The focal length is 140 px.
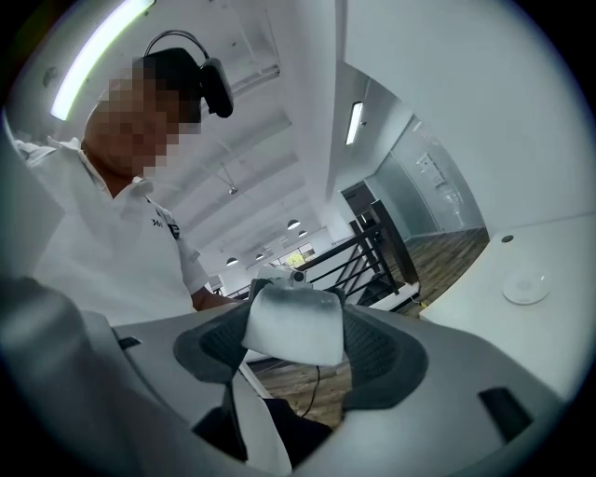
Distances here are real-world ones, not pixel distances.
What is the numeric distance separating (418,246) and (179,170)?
235.96 inches

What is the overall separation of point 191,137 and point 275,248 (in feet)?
21.887

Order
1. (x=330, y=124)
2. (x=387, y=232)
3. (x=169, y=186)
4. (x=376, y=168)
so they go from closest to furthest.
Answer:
(x=330, y=124) < (x=387, y=232) < (x=169, y=186) < (x=376, y=168)

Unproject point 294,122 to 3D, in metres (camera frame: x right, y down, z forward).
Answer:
(-0.017, -2.285, 2.329)

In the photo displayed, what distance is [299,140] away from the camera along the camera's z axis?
2.805 meters

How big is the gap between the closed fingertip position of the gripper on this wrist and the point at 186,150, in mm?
3311

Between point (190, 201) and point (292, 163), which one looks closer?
point (190, 201)

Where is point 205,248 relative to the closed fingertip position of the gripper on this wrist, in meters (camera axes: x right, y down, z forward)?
(-4.108, 0.434, 5.653)

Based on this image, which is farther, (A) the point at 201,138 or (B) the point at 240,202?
(B) the point at 240,202

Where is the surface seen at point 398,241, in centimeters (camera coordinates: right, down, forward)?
(138.4, 5.6, 165.2)

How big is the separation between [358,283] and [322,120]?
10.675 feet

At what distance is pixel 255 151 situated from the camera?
3.032 metres

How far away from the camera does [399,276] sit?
2.400m

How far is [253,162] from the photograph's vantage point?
3.348 m

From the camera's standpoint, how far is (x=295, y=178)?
4.917 metres

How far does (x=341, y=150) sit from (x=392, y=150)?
2.350 metres

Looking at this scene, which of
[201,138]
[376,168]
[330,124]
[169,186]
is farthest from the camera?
[376,168]

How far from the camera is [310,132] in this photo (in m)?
2.007

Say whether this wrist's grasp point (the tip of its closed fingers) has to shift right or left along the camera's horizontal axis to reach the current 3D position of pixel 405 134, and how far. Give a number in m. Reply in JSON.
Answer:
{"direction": "right", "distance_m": 2.489}

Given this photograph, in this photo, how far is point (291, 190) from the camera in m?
5.552

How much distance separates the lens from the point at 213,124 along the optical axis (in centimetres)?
186.7

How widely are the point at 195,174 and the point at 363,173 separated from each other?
505.8cm

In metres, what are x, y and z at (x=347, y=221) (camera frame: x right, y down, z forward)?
(1.709, -0.536, 4.421)

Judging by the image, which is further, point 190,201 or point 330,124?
point 190,201

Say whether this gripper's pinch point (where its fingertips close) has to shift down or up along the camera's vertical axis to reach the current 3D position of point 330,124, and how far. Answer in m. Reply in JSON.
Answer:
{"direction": "up", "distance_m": 1.362}

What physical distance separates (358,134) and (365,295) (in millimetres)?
3826

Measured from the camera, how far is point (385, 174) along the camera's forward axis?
3772mm
